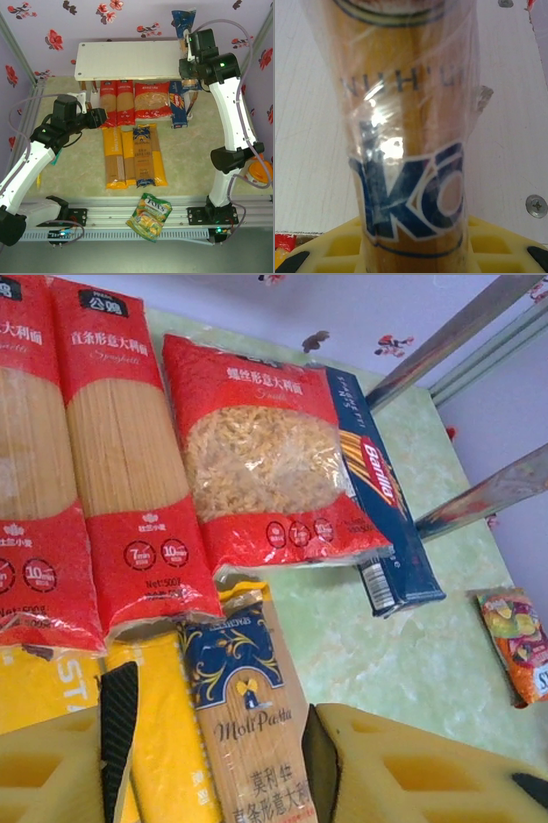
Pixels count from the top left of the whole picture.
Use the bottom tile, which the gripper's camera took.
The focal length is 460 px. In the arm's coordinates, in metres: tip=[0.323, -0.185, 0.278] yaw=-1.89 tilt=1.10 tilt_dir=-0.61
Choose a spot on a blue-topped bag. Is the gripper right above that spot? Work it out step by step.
Blue-topped bag: pixel (245, 729)
Spot straight below the gripper: (45, 758)
Gap right in the image ~ 0.144 m
Gap up in the image ~ 0.031 m
Image right, in the arm's axes = (cos(yaw), sin(yaw)) = (cos(-1.89), sin(-1.89)) = (-0.314, -0.949)
Image up, in the arm's axes = (-sin(yaw), cos(yaw)) = (0.949, -0.314)
Move = gap right * image right + gap up * image up = 0.144 * (-0.314, -0.949) + 0.031 * (0.949, -0.314) = (-0.016, -0.146) m
Target = tip + move = (0.323, -0.185) + (-0.016, -0.146) = (0.307, -0.331) m
Length of the move = sqrt((-0.016)**2 + (-0.146)**2) = 0.147 m
Lined up (within 0.02 m)? 0.147 >= 0.02, so no
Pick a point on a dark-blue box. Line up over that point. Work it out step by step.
Dark-blue box: pixel (385, 496)
Spot straight below the gripper: (45, 758)
Gap right in the image ~ 0.261 m
Gap up in the image ~ 0.242 m
Image right, in the arm's axes = (cos(yaw), sin(yaw)) = (cos(-1.89), sin(-1.89)) = (-0.314, -0.949)
Image up, in the arm's axes = (-sin(yaw), cos(yaw)) = (0.949, -0.314)
Move = gap right * image right + gap up * image up = 0.261 * (-0.314, -0.949) + 0.242 * (0.949, -0.314) = (0.148, -0.324) m
Target = tip + move = (0.323, -0.185) + (0.148, -0.324) = (0.471, -0.509) m
Length of the move = sqrt(0.148**2 + (-0.324)**2) = 0.356 m
Lined up before the move (within 0.02 m)? 0.356 >= 0.02, so no
